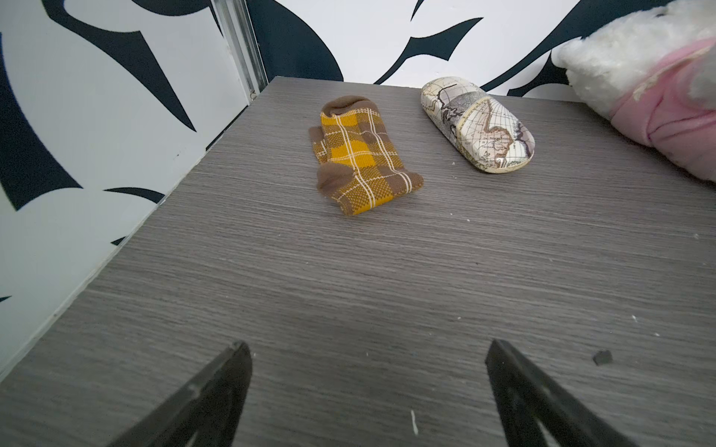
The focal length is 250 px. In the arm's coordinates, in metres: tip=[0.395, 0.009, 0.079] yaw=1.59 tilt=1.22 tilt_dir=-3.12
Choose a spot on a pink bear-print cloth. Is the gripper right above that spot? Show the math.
Pink bear-print cloth: at (655, 114)
Where the gripper would land: (364, 391)
Gap right in the image ≈ 0.286 m
Gap up in the image ≈ 0.208 m
Image right, in the arm's axes = (cos(yaw), sin(yaw)) = (cos(1.59), sin(1.59)) = (-0.019, 1.000)
Image up, in the arm's axes = (-sin(yaw), cos(yaw)) = (-1.000, -0.019)
Move = gap right * image right + gap up * image up = 0.286 * (-0.019, 1.000) + 0.208 * (-1.000, -0.019) = (-0.213, 0.282) m
Goal = tip + move = (0.395, 0.009) + (-0.213, 0.282) = (0.182, 0.291) m
Length of the move = sqrt((-0.213)^2 + 0.282^2) = 0.353 m
Lined up (within 0.02 m)? 0.353 >= 0.02, so no
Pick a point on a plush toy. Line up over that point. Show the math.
Plush toy: at (642, 67)
Where the gripper would land: (364, 391)
Gap right in the image ≈ 0.269 m
Gap up in the image ≈ 0.234 m
Image right, in the arm's axes = (cos(yaw), sin(yaw)) = (cos(1.59), sin(1.59)) = (-0.019, 1.000)
Image up, in the arm's axes = (-sin(yaw), cos(yaw)) = (-1.000, -0.019)
Move = gap right * image right + gap up * image up = 0.269 * (-0.019, 1.000) + 0.234 * (-1.000, -0.019) = (-0.239, 0.265) m
Goal = tip + move = (0.395, 0.009) + (-0.239, 0.265) = (0.156, 0.274) m
Length of the move = sqrt((-0.239)^2 + 0.265^2) = 0.357 m
Already lined up (within 0.02 m)? 0.357 >= 0.02, so no
